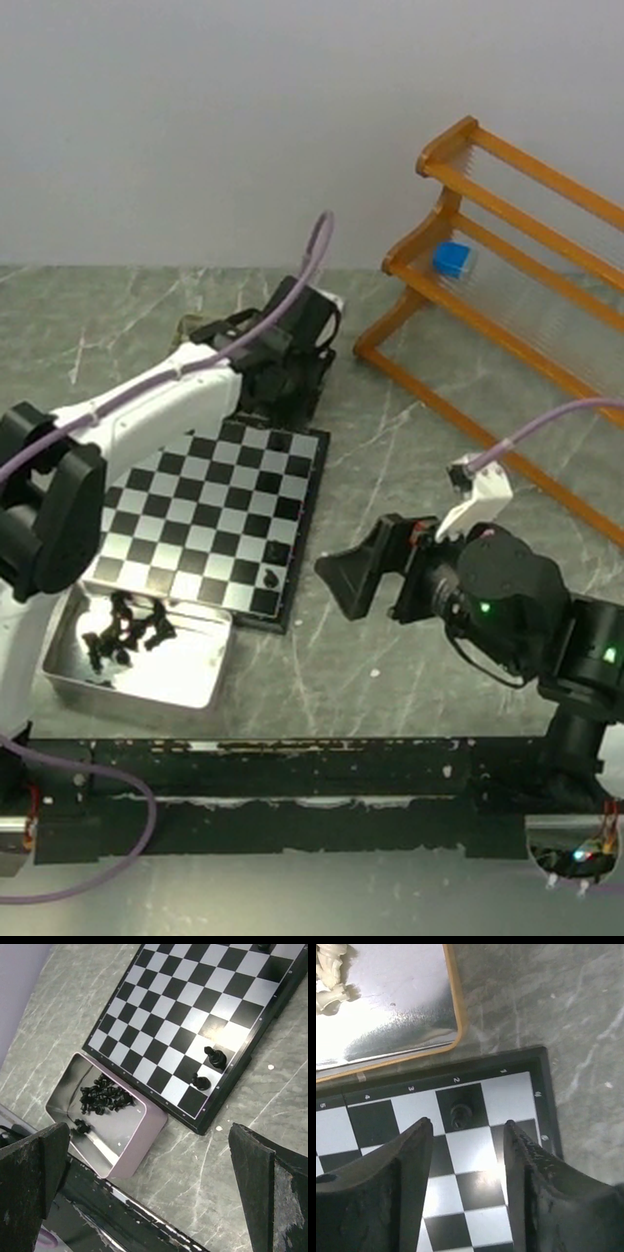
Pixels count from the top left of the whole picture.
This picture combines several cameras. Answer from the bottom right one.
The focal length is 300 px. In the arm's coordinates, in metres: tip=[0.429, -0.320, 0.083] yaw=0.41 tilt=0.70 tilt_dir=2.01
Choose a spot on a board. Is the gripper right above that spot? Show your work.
Board: at (412, 1109)
Where the gripper would land: (473, 1098)
Offset right in the image ≈ -0.042 m
Offset up in the image ≈ -0.009 m
Image right, in the arm's axes = (cos(yaw), sin(yaw)) = (cos(0.41), sin(0.41)) = (0.917, 0.399)
Image up, in the arm's axes = (-sin(yaw), cos(yaw)) = (-0.399, 0.917)
Move = offset right × image right + offset up × image up = -0.042 × (0.917, 0.399) + (-0.009) × (-0.399, 0.917) = (-0.035, -0.025) m
New position = tip + move = (0.429, -0.320) + (-0.035, -0.025) = (0.394, -0.345) m
Distance to move = √((-0.035)² + (-0.025)²) = 0.043 m
Lined up (within 0.02 m)? 0.043 ≥ 0.02, so no
